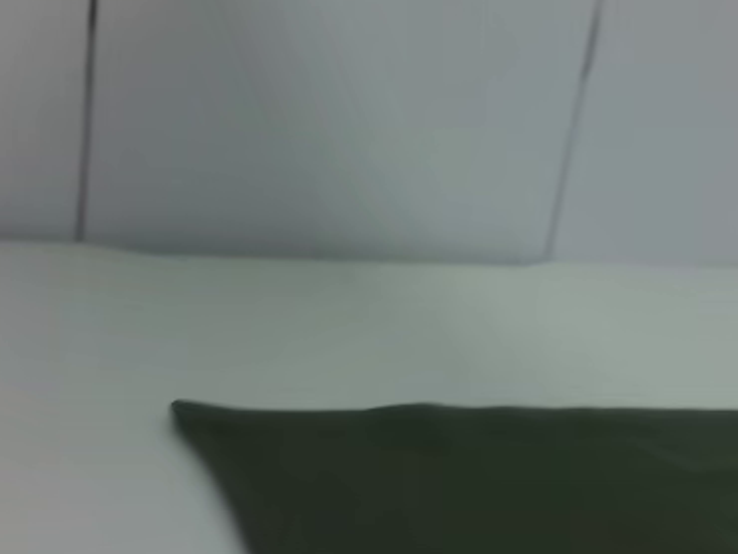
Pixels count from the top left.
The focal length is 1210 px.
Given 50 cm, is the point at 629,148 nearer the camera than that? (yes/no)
No.
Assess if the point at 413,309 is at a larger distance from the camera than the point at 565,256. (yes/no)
No.
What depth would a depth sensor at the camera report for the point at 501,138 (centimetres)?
About 99 cm.
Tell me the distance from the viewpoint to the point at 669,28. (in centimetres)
About 102 cm.
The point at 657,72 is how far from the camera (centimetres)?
About 103 cm.
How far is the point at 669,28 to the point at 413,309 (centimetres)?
About 35 cm.
